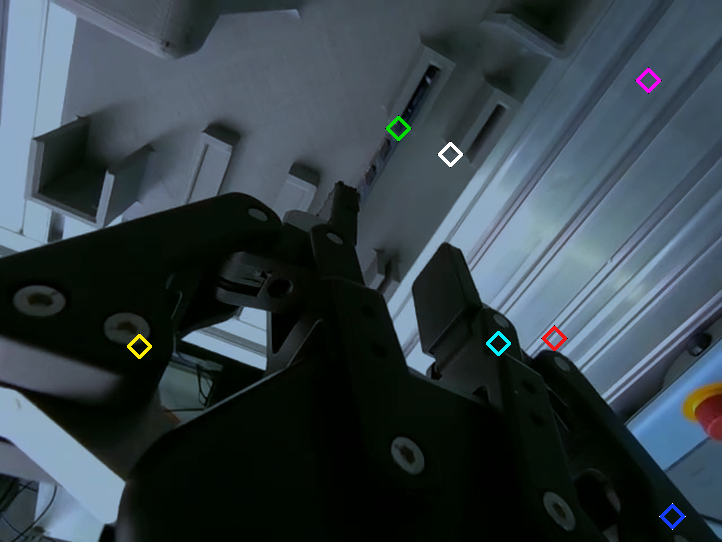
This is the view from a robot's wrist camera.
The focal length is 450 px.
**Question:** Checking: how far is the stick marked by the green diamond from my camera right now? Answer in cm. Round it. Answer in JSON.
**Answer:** {"value_cm": 21}

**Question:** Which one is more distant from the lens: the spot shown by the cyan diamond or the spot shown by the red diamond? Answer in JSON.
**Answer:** {"value": "spot shown by the red diamond"}

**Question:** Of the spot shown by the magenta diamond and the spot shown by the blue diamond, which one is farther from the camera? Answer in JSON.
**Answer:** {"value": "spot shown by the magenta diamond"}

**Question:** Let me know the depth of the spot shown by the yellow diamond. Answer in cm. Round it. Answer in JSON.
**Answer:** {"value_cm": 7}

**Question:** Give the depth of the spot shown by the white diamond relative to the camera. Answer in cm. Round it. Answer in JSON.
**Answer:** {"value_cm": 24}

